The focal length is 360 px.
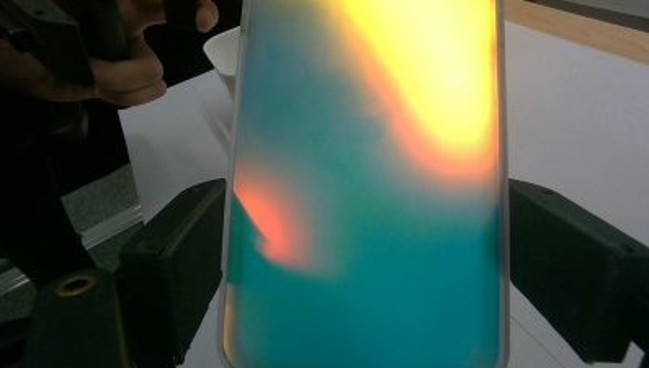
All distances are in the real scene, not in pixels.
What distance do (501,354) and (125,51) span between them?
252 mm

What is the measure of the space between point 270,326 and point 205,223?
2.7 cm

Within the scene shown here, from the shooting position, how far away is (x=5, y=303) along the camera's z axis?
3.940 ft

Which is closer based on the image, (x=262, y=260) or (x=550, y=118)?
(x=262, y=260)

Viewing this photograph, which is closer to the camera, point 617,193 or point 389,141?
point 389,141

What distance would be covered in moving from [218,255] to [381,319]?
0.130ft

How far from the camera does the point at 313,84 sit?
83mm

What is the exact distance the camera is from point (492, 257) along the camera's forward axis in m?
0.077

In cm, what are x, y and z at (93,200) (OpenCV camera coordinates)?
(-102.0, 7.2, 157.8)

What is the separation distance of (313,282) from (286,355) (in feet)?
0.056

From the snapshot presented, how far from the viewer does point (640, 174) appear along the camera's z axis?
0.266 meters

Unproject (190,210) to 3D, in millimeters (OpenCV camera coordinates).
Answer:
(-28, 5, 74)

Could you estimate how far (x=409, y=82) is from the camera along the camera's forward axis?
8.1cm

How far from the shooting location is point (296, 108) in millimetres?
82

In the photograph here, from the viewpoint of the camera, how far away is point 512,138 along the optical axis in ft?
1.047

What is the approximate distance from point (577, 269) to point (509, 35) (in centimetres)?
46.0

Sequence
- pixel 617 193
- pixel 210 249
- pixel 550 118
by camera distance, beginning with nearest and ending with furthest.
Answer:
1. pixel 210 249
2. pixel 617 193
3. pixel 550 118

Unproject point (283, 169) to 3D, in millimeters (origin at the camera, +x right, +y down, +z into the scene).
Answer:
(-9, -3, 82)

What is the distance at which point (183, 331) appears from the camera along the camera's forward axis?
67mm

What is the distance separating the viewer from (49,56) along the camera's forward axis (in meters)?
0.148

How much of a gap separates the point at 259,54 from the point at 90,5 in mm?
171

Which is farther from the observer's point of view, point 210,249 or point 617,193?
point 617,193

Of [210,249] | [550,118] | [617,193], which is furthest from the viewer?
[550,118]
